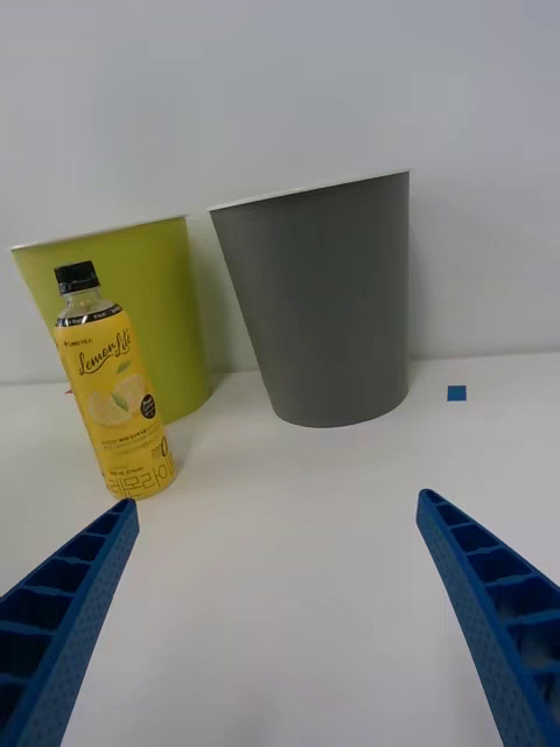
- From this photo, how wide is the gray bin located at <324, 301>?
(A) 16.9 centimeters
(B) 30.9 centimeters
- A
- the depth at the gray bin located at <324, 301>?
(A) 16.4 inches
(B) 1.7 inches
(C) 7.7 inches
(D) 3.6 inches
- A
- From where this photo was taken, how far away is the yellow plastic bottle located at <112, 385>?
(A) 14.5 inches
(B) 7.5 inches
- A
